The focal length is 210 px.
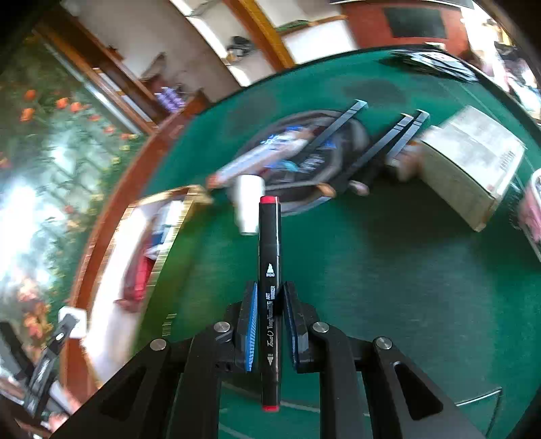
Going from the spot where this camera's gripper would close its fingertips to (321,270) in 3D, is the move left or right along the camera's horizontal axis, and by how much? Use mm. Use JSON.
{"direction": "right", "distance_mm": 42}

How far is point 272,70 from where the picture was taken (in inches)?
44.43

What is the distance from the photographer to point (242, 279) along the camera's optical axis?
7.52 inches

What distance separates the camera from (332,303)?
0.141 m

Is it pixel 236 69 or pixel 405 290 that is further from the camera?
pixel 236 69

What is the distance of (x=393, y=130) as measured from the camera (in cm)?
17.1

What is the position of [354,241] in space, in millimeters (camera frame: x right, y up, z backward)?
(69, -6, -155)

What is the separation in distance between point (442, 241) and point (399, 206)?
0.158 ft

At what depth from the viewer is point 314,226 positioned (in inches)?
7.14

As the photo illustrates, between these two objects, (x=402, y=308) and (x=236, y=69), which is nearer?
(x=402, y=308)

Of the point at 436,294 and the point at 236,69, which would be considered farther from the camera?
the point at 236,69

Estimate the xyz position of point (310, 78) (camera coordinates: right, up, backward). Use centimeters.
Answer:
(9.7, 34.9, -36.5)

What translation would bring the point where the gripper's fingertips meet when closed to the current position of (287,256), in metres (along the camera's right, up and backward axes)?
(0.017, 0.017, -0.050)

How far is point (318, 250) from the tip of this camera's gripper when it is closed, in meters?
0.060

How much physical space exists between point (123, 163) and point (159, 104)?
56.5cm

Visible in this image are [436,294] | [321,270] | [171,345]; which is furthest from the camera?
[321,270]

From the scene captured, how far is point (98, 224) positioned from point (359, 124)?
3.843ft

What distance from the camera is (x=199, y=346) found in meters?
0.064

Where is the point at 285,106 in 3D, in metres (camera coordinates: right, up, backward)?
(0.033, 0.235, -0.334)

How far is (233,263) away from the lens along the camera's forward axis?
20.6cm

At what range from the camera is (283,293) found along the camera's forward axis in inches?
4.40

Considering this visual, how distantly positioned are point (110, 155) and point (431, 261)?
146.3 centimetres

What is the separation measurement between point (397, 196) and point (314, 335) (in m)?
0.143

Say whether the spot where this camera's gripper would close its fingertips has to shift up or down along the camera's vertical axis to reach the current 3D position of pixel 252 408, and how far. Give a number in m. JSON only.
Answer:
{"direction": "down", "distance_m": 0.104}

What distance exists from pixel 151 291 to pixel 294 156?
224 millimetres

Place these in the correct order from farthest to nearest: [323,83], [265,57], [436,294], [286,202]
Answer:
[265,57], [323,83], [286,202], [436,294]

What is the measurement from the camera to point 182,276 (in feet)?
0.774
